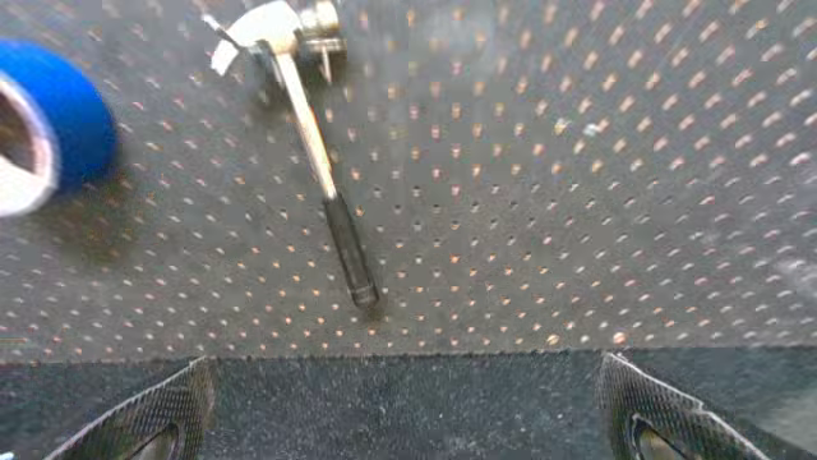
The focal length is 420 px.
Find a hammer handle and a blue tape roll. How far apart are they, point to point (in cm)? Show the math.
Hammer handle: pixel (347, 242), depth ~ 28.0 cm
Blue tape roll: pixel (49, 90), depth ~ 22.4 cm
Offset in the image plane ~ 17.5 cm
Depth offset = 28.0 - 22.4 = 5.6 cm
Distance = sqrt(offset in the image plane**2 + depth offset**2) = sqrt(17.5**2 + 5.6**2) = 18.4 cm
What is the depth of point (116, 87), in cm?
24.9
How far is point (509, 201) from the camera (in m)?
0.28
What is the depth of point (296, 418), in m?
0.30
